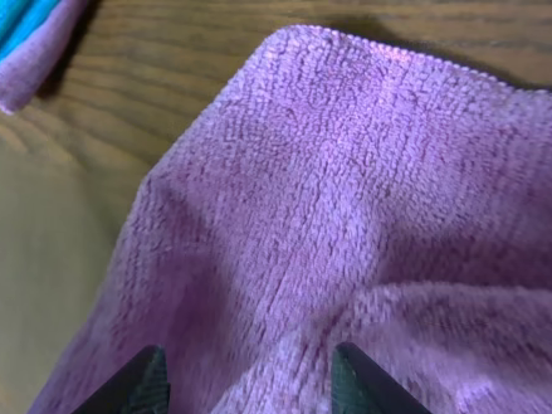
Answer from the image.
Input: alignment move for the cloth near (16, 77), in centimetres? Number only. Positive means left and down.
Output: 13.9, -5.1
Input: Ignoring left-right and up-down, how far ahead of the fingers along the tool axis is the cloth near (16, 77), in centimetres? Number only.
Output: 18.7
